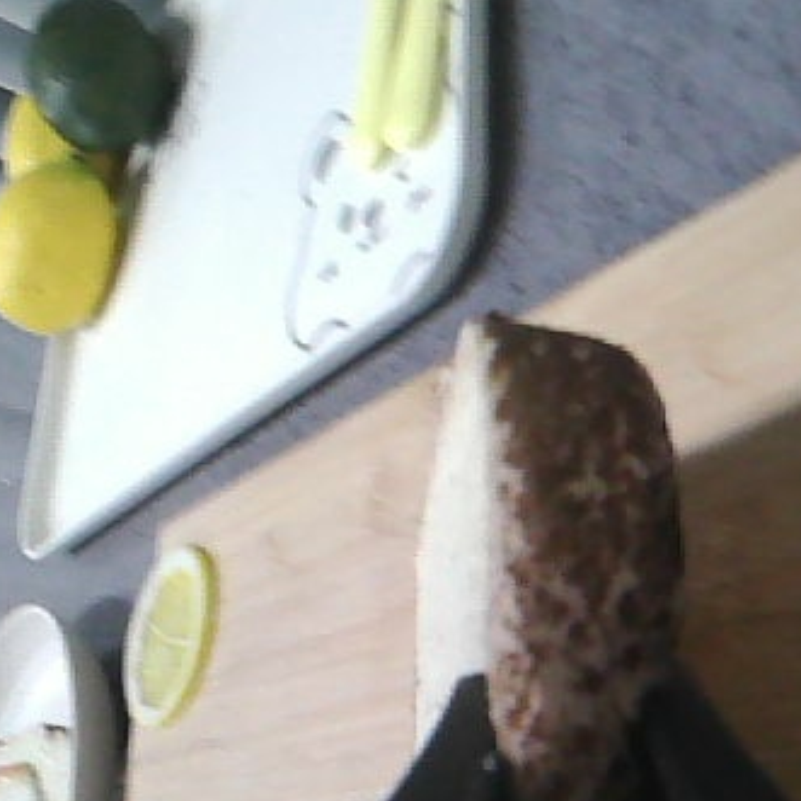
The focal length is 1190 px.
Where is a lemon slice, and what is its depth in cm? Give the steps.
Pixel: (168, 642)
Endpoints: (148, 723), (192, 547)
Span in the image = sqrt((192 - 148)^2 + (723 - 547)^2) = 181 px
Physical span ≈ 5.8 cm
Depth = focal length * physical span / span in the image = 1190 * 5.8 / 181 = 38.1 cm
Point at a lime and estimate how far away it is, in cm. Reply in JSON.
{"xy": [98, 71], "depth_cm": 55.6}
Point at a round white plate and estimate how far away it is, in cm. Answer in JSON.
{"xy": [27, 678], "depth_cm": 52.0}
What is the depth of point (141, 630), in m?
0.410
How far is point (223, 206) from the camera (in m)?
0.506
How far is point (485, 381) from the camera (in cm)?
10.8
